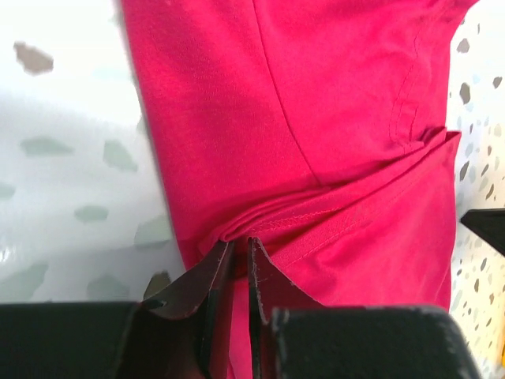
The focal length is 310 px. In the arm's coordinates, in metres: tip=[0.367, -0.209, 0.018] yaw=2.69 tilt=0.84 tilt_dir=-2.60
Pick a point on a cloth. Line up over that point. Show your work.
Cloth: pixel (295, 112)
Spot straight below the gripper: (240, 242)
Offset right in the image ≈ 0.039 m
Offset up in the image ≈ 0.064 m
Image right, in the arm's axes = (cos(yaw), sin(yaw)) = (cos(2.69), sin(2.69)) = (-0.900, 0.436)
Image up, in the arm's axes = (-sin(yaw), cos(yaw)) = (-0.436, -0.900)
Move = offset right × image right + offset up × image up = 0.039 × (-0.900, 0.436) + 0.064 × (-0.436, -0.900) = (-0.063, -0.041) m
Target = tip + move = (0.367, -0.209) + (-0.063, -0.041) = (0.304, -0.250) m
Length of the move = √((-0.063)² + (-0.041)²) = 0.075 m
Lined up before moving (within 0.02 m)? 0.075 ≥ 0.02, so no
